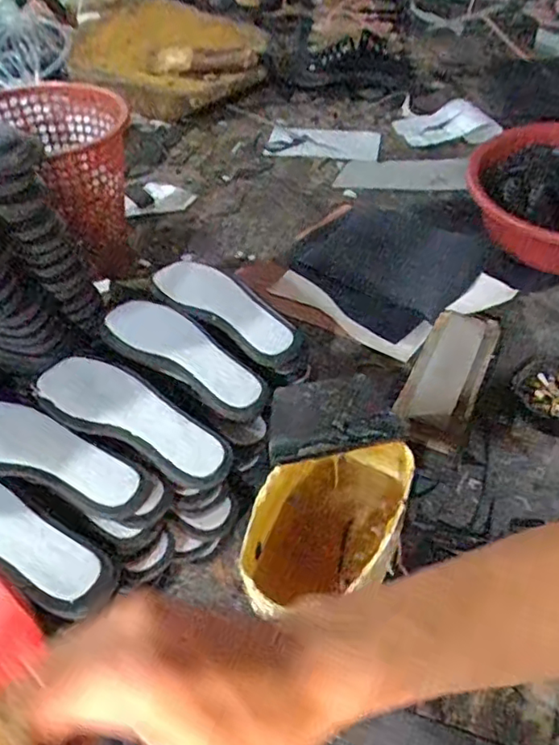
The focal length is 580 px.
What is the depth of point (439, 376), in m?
0.717
